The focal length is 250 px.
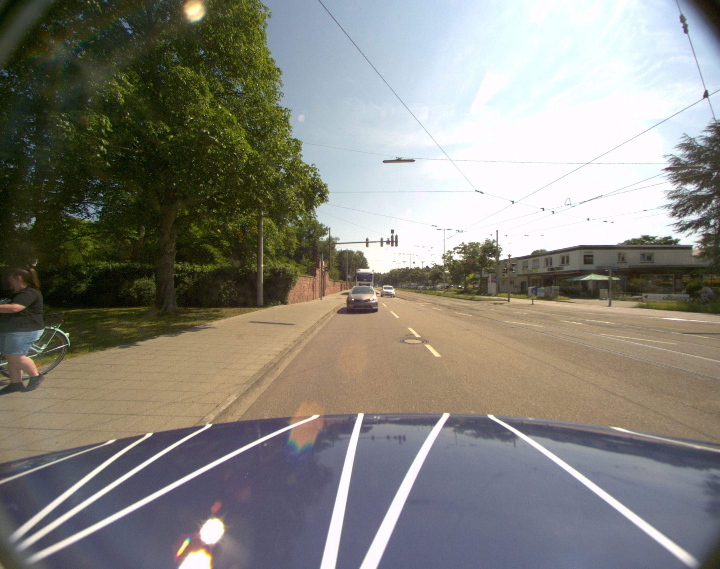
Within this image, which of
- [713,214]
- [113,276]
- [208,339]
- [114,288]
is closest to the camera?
[208,339]

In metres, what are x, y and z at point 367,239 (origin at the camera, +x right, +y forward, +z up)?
(0.62, 24.18, 4.56)

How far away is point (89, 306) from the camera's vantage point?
13.3m

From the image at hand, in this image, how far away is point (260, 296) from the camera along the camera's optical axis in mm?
13943

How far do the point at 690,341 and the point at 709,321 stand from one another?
7.54 meters

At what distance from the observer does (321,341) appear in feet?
24.5

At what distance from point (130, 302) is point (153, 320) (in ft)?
20.6

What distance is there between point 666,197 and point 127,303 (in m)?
49.3

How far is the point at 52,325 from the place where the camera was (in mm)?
8454

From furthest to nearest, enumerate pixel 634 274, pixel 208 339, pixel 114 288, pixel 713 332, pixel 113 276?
pixel 634 274, pixel 113 276, pixel 114 288, pixel 713 332, pixel 208 339

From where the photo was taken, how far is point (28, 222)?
10146 millimetres

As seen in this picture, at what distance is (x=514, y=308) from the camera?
18706 millimetres

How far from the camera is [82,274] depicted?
45.9 feet

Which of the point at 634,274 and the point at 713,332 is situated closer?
the point at 713,332

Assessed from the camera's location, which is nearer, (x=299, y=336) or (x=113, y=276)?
(x=299, y=336)

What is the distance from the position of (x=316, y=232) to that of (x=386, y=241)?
4942cm

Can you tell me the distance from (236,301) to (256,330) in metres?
6.36

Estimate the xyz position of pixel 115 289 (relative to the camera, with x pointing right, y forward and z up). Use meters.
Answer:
(-12.75, 13.12, -0.13)

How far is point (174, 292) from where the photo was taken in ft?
45.6

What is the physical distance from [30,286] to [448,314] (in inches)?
877

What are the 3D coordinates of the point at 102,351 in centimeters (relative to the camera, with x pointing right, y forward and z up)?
(-563, 549, -140)

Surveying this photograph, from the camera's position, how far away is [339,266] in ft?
253
